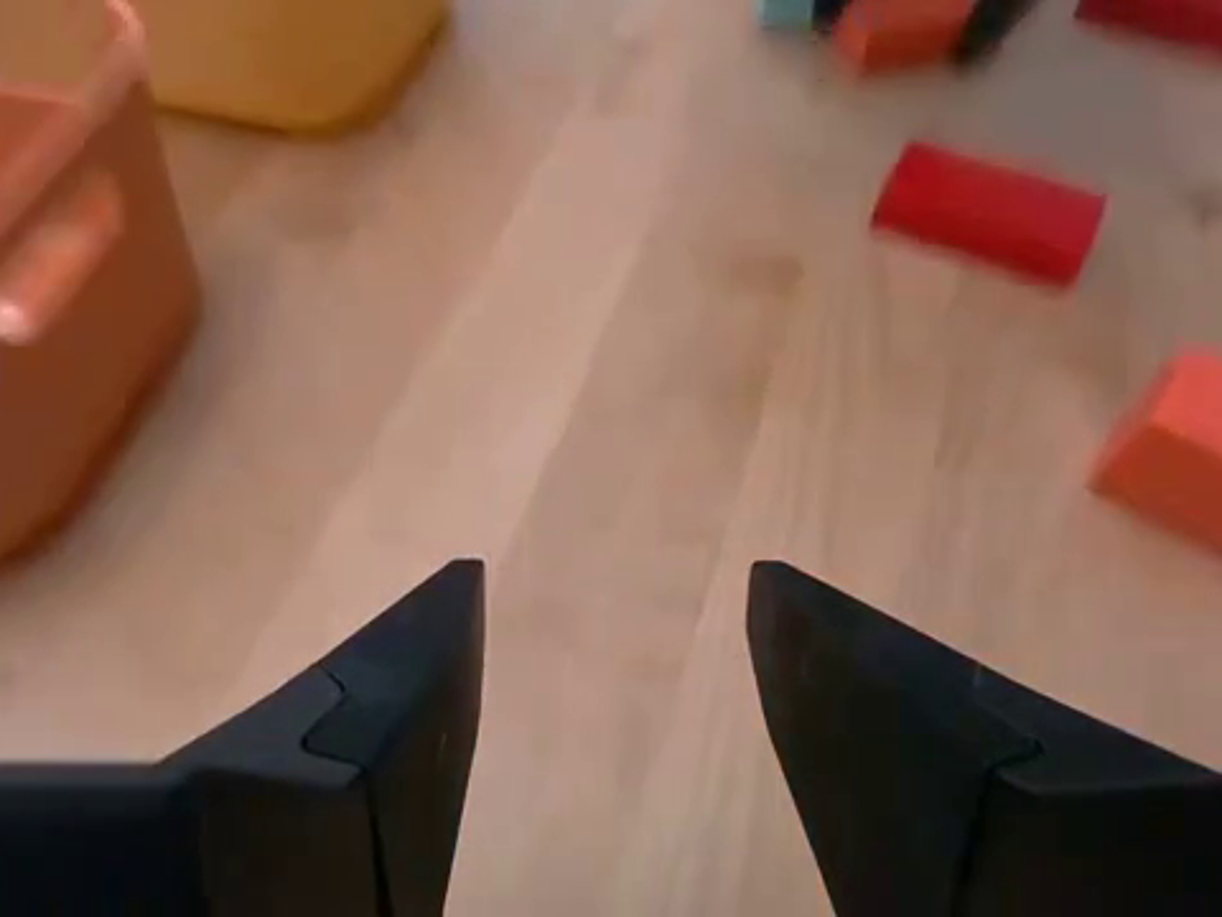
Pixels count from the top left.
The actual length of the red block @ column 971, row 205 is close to 6cm.
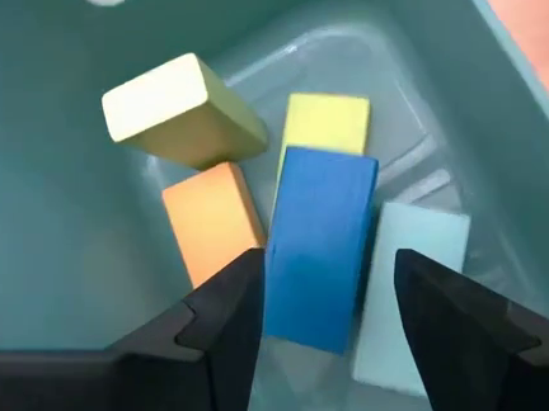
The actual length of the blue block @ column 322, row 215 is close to 6cm.
